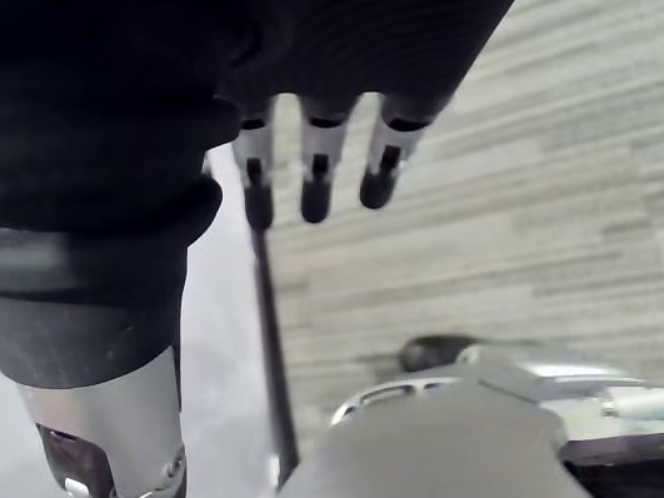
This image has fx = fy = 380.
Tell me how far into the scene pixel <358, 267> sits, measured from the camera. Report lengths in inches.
24.1 in
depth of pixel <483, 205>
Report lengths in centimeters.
56.7 cm
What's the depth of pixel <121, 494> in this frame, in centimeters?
7.0 cm
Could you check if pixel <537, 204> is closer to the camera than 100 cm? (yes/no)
yes
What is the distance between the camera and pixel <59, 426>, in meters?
0.059 m
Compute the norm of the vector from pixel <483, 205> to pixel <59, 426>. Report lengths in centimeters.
58.0 cm
